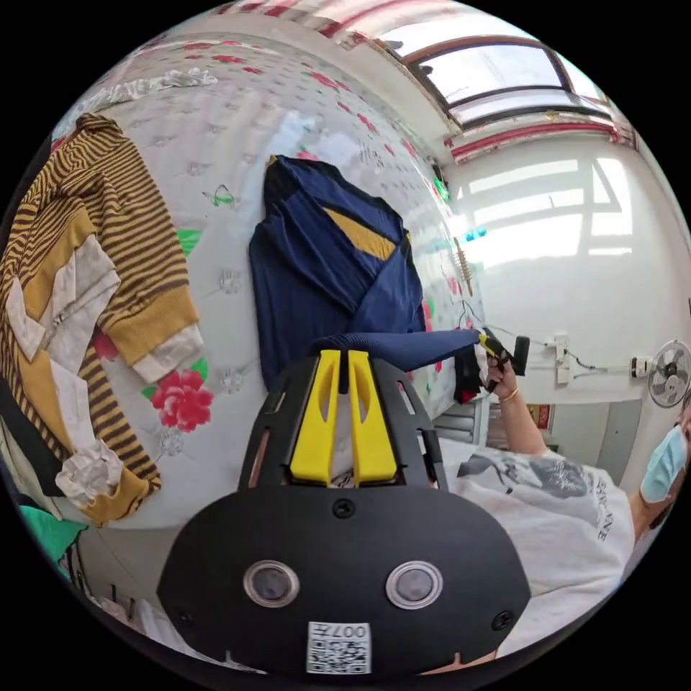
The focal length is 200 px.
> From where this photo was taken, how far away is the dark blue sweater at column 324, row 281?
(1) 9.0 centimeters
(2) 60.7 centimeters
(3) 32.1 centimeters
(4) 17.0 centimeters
(3) 32.1 centimeters
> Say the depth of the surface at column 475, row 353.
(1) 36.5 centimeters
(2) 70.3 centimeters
(2) 70.3 centimeters
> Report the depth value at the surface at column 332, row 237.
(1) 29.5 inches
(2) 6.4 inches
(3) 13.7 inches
(3) 13.7 inches
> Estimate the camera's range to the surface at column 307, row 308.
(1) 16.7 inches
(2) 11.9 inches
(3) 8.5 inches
(2) 11.9 inches
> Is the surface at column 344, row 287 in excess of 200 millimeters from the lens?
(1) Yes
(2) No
(1) Yes
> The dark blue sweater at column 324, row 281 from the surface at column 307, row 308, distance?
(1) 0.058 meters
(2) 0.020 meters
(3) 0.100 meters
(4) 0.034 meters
(1) 0.058 meters
